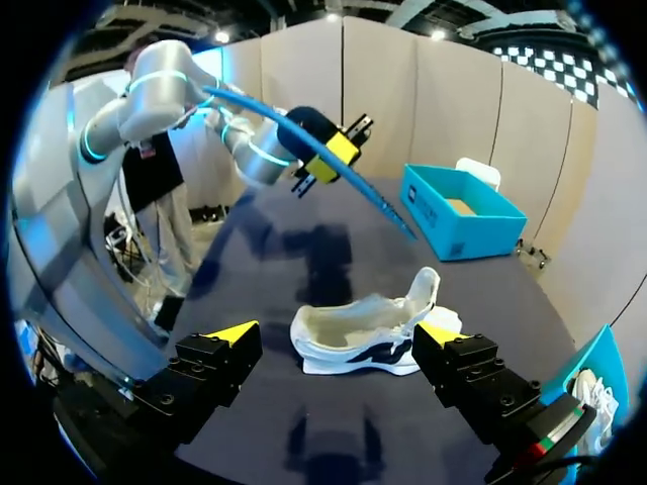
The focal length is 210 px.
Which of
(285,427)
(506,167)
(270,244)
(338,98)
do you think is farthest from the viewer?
(506,167)

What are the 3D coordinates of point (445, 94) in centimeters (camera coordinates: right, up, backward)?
(90.9, 130.8, -128.1)

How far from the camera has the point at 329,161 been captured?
5.27 inches

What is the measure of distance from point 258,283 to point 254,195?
50.3 centimetres

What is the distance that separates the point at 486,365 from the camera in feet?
0.197

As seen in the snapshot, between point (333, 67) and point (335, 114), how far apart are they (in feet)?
1.300

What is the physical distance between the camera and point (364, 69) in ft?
3.793

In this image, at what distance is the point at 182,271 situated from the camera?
113.6cm

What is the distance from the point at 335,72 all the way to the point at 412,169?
1123mm

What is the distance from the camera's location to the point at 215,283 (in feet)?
1.473

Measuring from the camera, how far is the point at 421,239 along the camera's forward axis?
58.5cm

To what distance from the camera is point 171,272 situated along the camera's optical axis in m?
1.031

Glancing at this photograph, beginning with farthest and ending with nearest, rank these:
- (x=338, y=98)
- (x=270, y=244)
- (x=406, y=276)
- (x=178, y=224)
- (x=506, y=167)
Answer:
(x=506, y=167) → (x=338, y=98) → (x=178, y=224) → (x=270, y=244) → (x=406, y=276)

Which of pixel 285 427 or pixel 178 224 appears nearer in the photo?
pixel 285 427

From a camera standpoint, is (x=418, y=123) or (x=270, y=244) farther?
(x=418, y=123)

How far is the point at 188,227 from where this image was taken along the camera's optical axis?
1103mm

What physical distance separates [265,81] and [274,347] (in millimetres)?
1979

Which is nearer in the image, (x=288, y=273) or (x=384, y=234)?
(x=288, y=273)

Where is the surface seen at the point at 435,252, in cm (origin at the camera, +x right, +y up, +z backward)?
(26.4, -0.9, -53.8)

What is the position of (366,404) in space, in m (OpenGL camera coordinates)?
(0.044, -0.240, -0.261)

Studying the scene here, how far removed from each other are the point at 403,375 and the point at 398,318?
10.7 centimetres

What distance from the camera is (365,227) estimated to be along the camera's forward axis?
2.065 feet

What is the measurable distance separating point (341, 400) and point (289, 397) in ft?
0.264
